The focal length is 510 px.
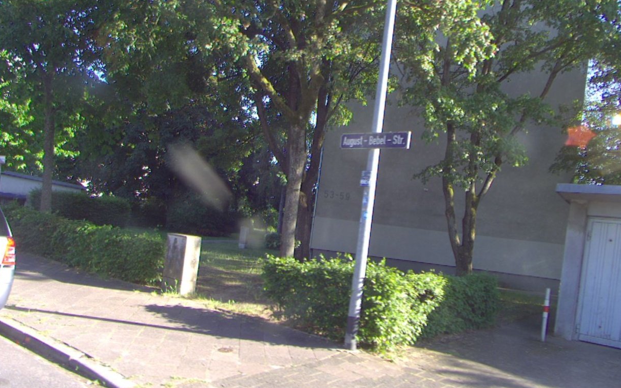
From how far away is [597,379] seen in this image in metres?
6.49

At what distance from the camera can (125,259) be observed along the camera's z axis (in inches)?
387

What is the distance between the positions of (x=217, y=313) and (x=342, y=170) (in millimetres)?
14768

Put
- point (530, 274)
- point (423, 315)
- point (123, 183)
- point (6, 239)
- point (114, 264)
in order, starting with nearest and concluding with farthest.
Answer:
point (6, 239) < point (423, 315) < point (114, 264) < point (530, 274) < point (123, 183)

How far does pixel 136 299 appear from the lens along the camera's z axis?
8.39 m

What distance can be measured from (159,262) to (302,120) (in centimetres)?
377

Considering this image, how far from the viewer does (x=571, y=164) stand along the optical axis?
69.2ft

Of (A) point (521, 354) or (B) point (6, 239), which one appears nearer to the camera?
(B) point (6, 239)

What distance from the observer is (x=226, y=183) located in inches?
1850

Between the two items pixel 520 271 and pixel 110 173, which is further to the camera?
pixel 110 173

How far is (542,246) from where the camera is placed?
823 inches

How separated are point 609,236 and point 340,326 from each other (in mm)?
5851

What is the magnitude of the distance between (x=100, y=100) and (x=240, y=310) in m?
9.52

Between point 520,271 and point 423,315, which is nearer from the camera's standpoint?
point 423,315

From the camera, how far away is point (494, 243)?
21126mm

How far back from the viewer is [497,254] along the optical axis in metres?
21.1

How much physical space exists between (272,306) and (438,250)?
14145mm

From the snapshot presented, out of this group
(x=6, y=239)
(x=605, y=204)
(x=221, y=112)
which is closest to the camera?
(x=6, y=239)

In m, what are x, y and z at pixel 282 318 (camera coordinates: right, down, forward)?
(-0.41, 1.75, 7.29)

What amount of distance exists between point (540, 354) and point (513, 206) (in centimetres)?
1465

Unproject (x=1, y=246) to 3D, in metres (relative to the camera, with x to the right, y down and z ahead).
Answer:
(-3.41, 0.56, 5.57)

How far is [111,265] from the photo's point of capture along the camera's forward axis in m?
10.2

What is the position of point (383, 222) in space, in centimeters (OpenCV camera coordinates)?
(312, 120, 2167)
